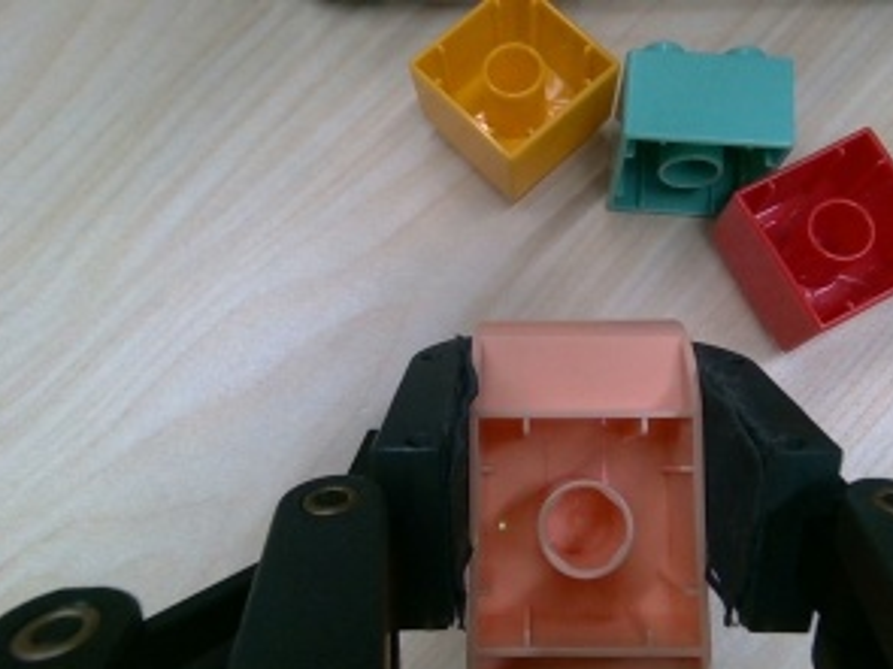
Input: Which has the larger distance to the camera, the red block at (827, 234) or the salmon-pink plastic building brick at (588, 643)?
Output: The red block
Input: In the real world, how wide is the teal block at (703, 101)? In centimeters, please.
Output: 3.2 cm
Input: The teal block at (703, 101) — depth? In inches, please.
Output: 4.8 in
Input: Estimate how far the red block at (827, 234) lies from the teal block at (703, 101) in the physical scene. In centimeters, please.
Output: 3.8 cm
